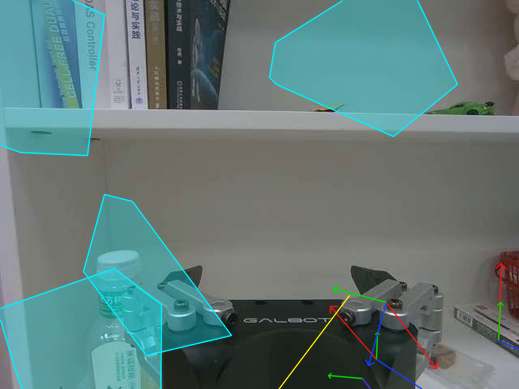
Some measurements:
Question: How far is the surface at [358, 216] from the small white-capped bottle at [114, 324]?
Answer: 0.437 m.

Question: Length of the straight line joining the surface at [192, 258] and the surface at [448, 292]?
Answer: 0.502 m.

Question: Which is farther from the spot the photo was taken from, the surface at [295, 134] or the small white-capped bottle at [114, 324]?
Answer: The surface at [295, 134].

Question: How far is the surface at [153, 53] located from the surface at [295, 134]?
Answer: 0.177 m.

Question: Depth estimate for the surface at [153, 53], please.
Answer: 0.340 m.

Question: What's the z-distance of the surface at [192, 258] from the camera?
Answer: 0.562 m.

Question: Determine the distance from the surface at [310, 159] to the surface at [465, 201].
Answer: 0.318 m.

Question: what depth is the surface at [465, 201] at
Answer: 0.608 m.

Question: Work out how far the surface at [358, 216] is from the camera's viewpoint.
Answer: 0.587 m.

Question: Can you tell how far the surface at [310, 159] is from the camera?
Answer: 0.564 m.

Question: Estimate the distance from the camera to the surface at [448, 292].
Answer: 0.627 m.

